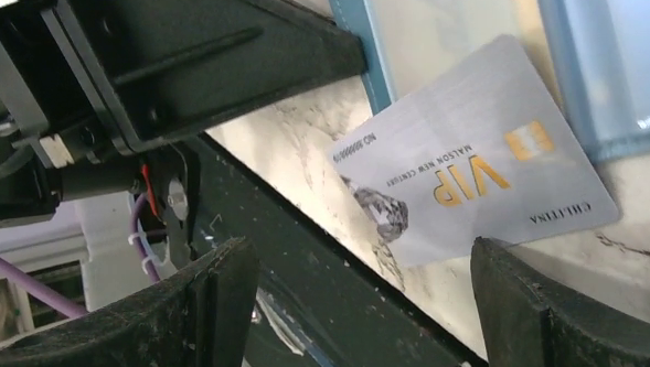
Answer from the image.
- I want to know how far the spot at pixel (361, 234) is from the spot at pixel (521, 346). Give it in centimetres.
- Close to 10.7 centimetres.
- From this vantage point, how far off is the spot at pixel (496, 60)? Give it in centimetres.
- 12.3 centimetres or so.
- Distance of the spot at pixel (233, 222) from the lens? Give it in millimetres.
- About 297 millimetres from the camera.
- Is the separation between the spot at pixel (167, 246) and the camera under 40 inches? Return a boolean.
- True
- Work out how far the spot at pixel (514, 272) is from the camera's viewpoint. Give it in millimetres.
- Somewhere near 104 millimetres.
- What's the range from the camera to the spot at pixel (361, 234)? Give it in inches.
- Estimated at 7.7 inches.
